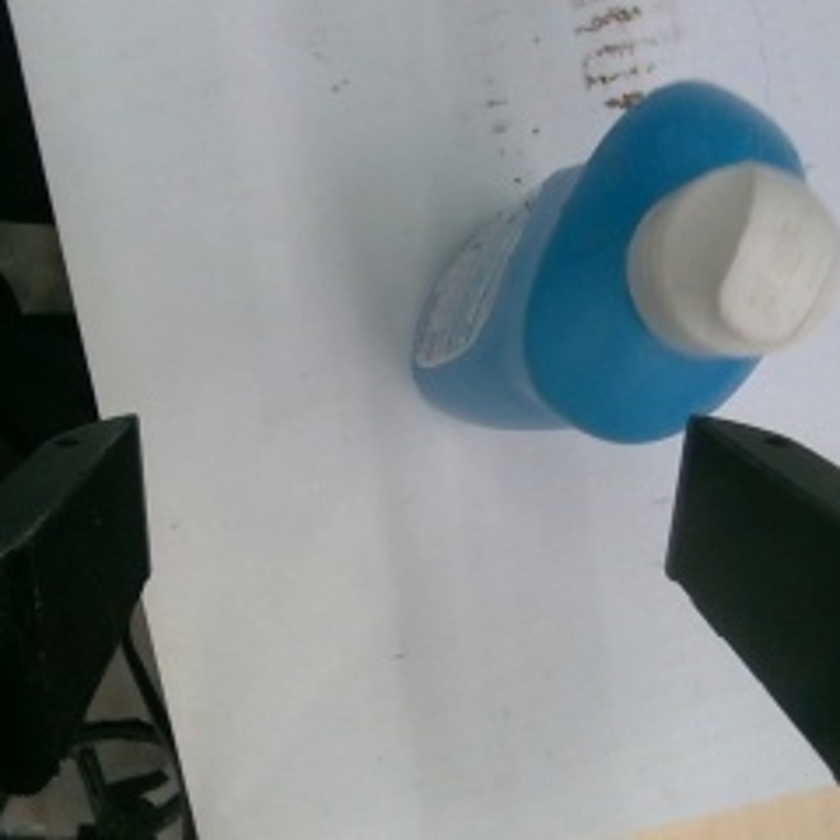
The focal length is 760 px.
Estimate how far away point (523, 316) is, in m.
0.162
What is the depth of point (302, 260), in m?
0.308
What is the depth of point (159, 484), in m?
0.310
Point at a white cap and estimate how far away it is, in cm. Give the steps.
Pixel: (733, 253)
Endpoints: (733, 166), (733, 355)
Span in pixels = 355 − 166 = 189 px
Real span ≈ 3.1 cm
Distance = focal length × real span ÷ span in pixels = 760 × 3.1 ÷ 189 = 12.5 cm
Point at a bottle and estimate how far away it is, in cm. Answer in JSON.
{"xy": [614, 302], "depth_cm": 14.7}
